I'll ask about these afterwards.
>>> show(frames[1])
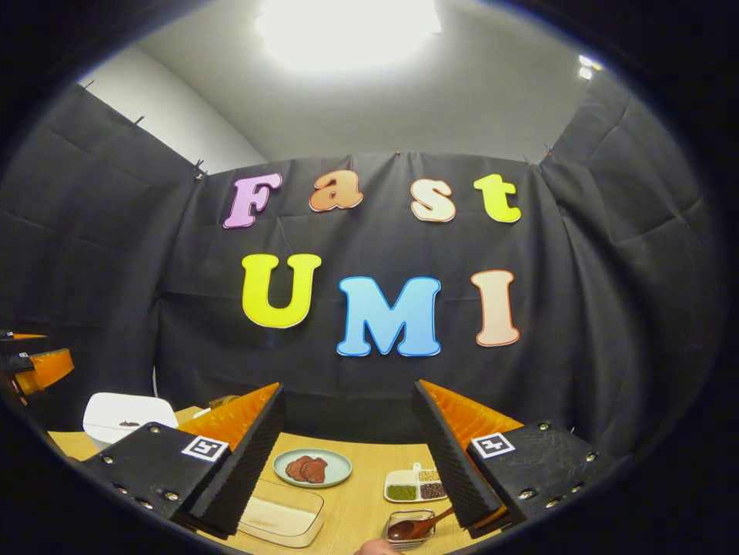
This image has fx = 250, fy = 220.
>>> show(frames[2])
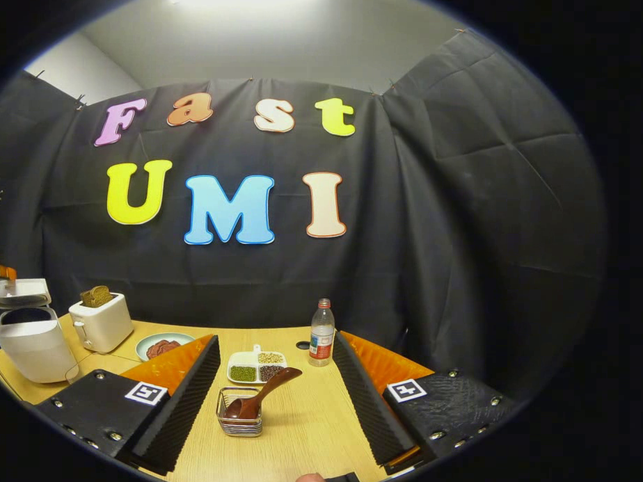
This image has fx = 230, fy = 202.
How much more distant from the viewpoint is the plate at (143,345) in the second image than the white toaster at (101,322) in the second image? 10 centimetres
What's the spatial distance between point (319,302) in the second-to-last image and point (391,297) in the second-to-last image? 25 centimetres
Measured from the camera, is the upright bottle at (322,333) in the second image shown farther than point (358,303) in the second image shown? no
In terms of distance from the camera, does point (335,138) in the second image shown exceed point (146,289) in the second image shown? yes
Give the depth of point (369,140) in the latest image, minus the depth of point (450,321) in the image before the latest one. 17 centimetres
